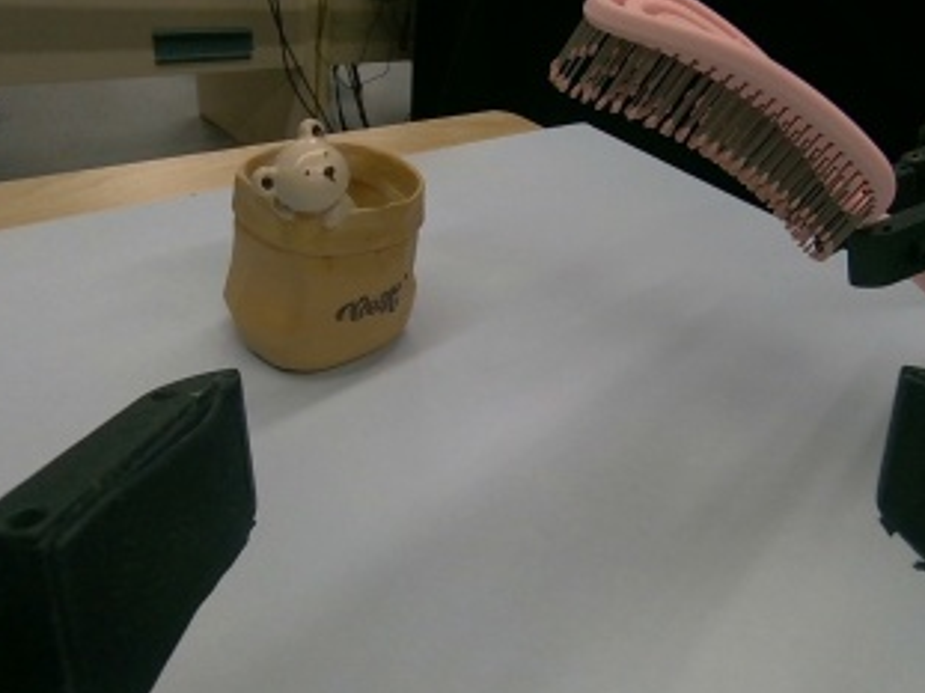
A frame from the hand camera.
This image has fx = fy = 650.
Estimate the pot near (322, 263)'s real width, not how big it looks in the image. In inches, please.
2.9 inches

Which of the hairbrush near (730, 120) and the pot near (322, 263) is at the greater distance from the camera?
the pot

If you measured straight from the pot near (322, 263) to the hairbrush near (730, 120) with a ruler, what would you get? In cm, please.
15.4 centimetres

